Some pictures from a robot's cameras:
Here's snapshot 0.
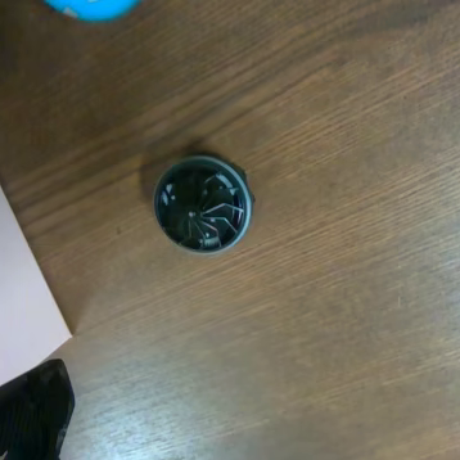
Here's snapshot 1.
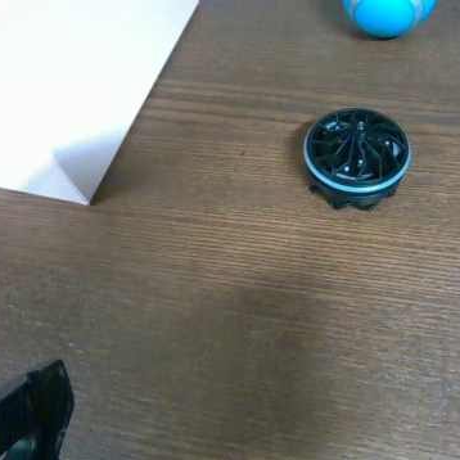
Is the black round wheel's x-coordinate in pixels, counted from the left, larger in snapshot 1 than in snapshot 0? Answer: yes
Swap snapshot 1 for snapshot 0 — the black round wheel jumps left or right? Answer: left
